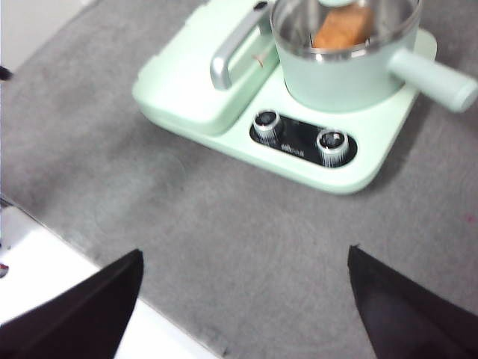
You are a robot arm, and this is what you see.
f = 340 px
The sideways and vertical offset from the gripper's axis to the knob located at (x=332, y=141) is 3.7 inches to the right and 0.9 inches down.
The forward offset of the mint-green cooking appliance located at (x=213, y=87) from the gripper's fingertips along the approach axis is 13.6 inches.
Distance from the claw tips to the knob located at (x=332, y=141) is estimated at 10.5 inches.
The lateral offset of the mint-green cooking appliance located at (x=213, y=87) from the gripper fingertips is 1.6 inches to the left.
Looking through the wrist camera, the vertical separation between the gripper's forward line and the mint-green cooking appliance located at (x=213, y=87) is 0.9 inches up.
